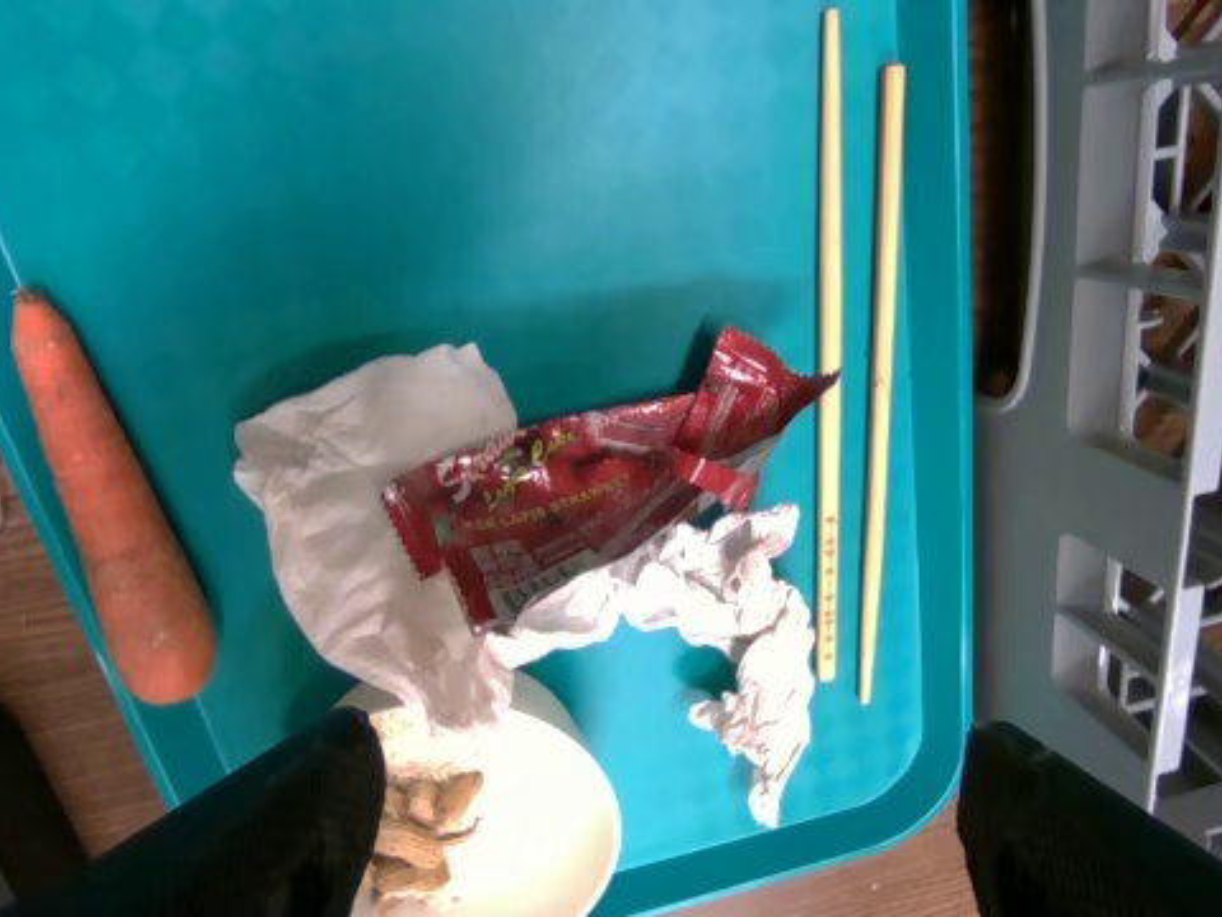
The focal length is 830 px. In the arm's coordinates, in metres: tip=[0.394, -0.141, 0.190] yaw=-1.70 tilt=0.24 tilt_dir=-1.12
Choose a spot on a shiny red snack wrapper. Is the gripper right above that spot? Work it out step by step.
Shiny red snack wrapper: at (528, 508)
Where the gripper would land: (556, 379)
Offset right in the picture ≈ -0.012 m
Offset up in the picture ≈ -0.032 m
Picture right, in the arm's axes = (cos(yaw), sin(yaw)) = (cos(-1.70), sin(-1.70)) = (-0.129, -0.992)
Picture up, in the arm's axes = (-sin(yaw), cos(yaw)) = (0.992, -0.129)
Move = offset right × picture right + offset up × picture up = -0.012 × (-0.129, -0.992) + (-0.032) × (0.992, -0.129) = (-0.030, 0.016) m
New position = tip + move = (0.394, -0.141) + (-0.030, 0.016) = (0.364, -0.125) m
Distance to move = √((-0.030)² + 0.016²) = 0.034 m
Lined up (within 0.02 m)? 0.034 ≥ 0.02, so no
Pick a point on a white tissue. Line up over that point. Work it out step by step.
White tissue: at (413, 406)
Where the gripper would land: (556, 379)
Offset right in the picture ≈ -0.045 m
Offset up in the picture ≈ -0.004 m
Picture right, in the arm's axes = (cos(yaw), sin(yaw)) = (cos(-1.70), sin(-1.70)) = (-0.129, -0.992)
Picture up, in the arm's axes = (-sin(yaw), cos(yaw)) = (0.992, -0.129)
Move = offset right × picture right + offset up × picture up = -0.045 × (-0.129, -0.992) + (-0.004) × (0.992, -0.129) = (0.002, 0.045) m
New position = tip + move = (0.394, -0.141) + (0.002, 0.045) = (0.396, -0.096) m
Distance to move = √(0.002² + 0.045²) = 0.045 m
Lined up before the move (within 0.02 m)? 0.045 ≥ 0.02, so no
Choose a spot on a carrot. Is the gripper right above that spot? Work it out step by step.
Carrot: at (143, 584)
Where the gripper would land: (556, 379)
Offset right in the picture ≈ -0.126 m
Offset up in the picture ≈ -0.054 m
Picture right, in the arm's axes = (cos(yaw), sin(yaw)) = (cos(-1.70), sin(-1.70)) = (-0.129, -0.992)
Picture up, in the arm's axes = (-sin(yaw), cos(yaw)) = (0.992, -0.129)
Move = offset right × picture right + offset up × picture up = -0.126 × (-0.129, -0.992) + (-0.054) × (0.992, -0.129) = (-0.037, 0.132) m
New position = tip + move = (0.394, -0.141) + (-0.037, 0.132) = (0.357, -0.009) m
Distance to move = √((-0.037)² + 0.132²) = 0.137 m
Lined up (within 0.02 m)? 0.137 ≥ 0.02, so no
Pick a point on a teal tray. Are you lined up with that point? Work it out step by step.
Teal tray: at (306, 187)
Where the gripper would land: (556, 379)
Offset right in the picture ≈ -0.070 m
Offset up in the picture ≈ 0.060 m
Picture right, in the arm's axes = (cos(yaw), sin(yaw)) = (cos(-1.70), sin(-1.70)) = (-0.129, -0.992)
Picture up, in the arm's axes = (-sin(yaw), cos(yaw)) = (0.992, -0.129)
Move = offset right × picture right + offset up × picture up = -0.070 × (-0.129, -0.992) + 0.060 × (0.992, -0.129) = (0.069, 0.062) m
New position = tip + move = (0.394, -0.141) + (0.069, 0.062) = (0.463, -0.079) m
Distance to move = √(0.069² + 0.062²) = 0.093 m
Lined up (within 0.02 m)? 0.093 ≥ 0.02, so no
